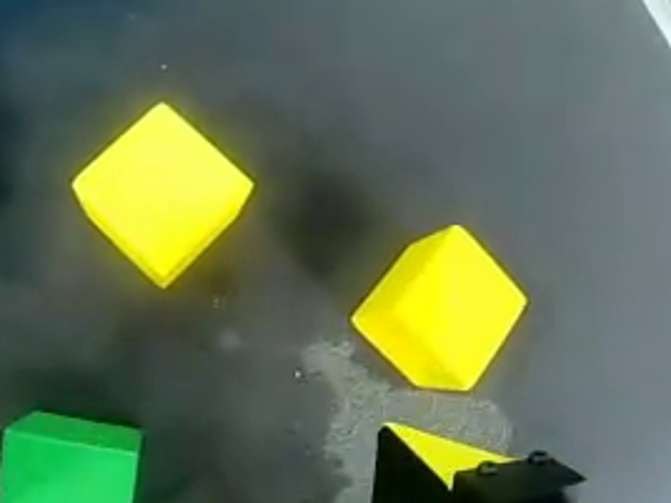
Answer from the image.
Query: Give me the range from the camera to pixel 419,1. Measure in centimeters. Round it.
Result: Estimated at 18 centimeters.
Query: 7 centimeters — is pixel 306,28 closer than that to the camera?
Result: No
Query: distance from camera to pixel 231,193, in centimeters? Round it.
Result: It's 12 centimeters away.
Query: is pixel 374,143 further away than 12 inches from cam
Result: No
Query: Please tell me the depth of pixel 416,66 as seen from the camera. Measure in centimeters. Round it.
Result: Maybe 17 centimeters.
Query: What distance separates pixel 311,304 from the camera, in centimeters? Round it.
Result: About 14 centimeters.
